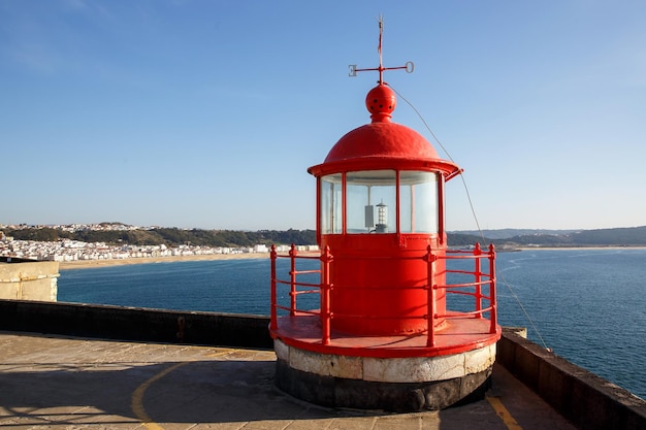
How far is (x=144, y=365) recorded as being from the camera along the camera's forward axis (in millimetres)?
7996

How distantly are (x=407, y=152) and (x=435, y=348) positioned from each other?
2.50m

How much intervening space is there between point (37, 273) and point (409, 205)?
43.1 feet

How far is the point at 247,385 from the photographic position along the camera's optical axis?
6910 millimetres

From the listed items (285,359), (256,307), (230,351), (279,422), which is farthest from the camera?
(256,307)

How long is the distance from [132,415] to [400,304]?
352 cm

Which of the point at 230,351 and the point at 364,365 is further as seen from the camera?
the point at 230,351

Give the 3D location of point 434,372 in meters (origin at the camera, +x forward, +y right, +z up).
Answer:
(5.74, 1.33, -1.87)

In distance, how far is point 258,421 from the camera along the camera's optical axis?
5520mm

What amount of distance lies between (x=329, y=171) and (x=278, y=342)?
2.50 m

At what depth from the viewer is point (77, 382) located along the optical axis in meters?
7.05

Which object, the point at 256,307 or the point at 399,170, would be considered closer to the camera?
the point at 399,170

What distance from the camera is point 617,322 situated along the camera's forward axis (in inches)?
1503

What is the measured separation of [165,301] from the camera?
179ft

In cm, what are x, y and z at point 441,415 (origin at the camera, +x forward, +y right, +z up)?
(565, 138, -234)

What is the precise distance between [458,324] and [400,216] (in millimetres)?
1999

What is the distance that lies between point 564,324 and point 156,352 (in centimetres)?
3612

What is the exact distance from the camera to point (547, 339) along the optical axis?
3164 centimetres

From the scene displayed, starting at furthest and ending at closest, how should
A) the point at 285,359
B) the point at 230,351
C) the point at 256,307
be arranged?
the point at 256,307, the point at 230,351, the point at 285,359

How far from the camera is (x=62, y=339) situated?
33.6 feet

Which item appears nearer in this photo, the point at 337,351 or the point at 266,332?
the point at 337,351

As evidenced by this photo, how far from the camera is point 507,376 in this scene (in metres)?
7.15

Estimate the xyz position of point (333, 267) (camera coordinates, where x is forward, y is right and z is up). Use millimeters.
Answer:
(6691, 150, -728)
